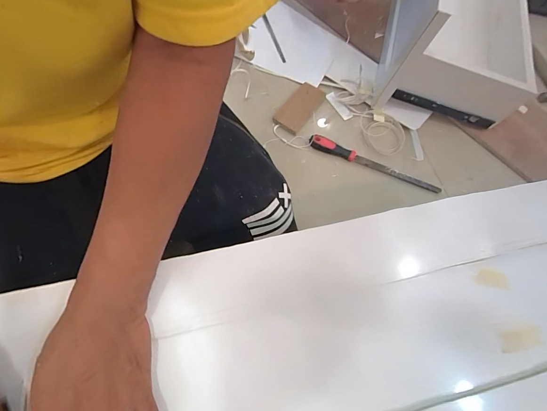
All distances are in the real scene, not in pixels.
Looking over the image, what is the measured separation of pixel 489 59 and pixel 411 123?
30.6 centimetres

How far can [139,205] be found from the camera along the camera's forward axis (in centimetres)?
24.1

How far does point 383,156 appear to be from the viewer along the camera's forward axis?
2.294 feet

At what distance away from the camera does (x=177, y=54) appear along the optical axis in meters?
0.218

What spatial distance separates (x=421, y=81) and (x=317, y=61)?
26.4 centimetres

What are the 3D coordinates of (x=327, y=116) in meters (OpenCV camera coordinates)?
(0.135, -0.221, 0.757)

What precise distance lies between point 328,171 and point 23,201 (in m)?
0.531

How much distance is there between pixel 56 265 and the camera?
0.379 meters

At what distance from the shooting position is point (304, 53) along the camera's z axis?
813 mm

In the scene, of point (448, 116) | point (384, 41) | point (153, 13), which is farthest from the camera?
point (384, 41)

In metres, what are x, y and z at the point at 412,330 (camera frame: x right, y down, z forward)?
(0.159, 0.142, 0.349)

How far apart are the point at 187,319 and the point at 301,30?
0.814 metres

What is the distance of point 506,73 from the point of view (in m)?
0.698

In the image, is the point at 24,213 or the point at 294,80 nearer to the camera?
the point at 24,213

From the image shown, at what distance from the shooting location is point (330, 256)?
14.91 inches

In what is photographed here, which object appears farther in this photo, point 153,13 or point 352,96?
point 352,96

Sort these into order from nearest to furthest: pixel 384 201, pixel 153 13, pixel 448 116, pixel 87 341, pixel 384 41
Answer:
pixel 153 13 → pixel 87 341 → pixel 384 201 → pixel 448 116 → pixel 384 41

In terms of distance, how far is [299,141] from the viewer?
0.707 metres

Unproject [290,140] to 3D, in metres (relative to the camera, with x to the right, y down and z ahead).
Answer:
(0.040, -0.151, 0.711)

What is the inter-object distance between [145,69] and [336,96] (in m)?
0.622

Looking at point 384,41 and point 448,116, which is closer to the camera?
point 448,116

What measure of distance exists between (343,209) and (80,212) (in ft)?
1.520

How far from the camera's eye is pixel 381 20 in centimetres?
86.4
